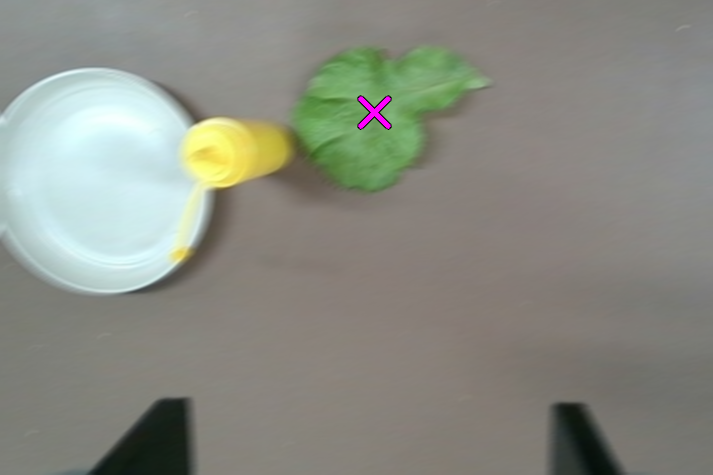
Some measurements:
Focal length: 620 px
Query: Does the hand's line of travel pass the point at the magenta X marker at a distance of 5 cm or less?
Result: No
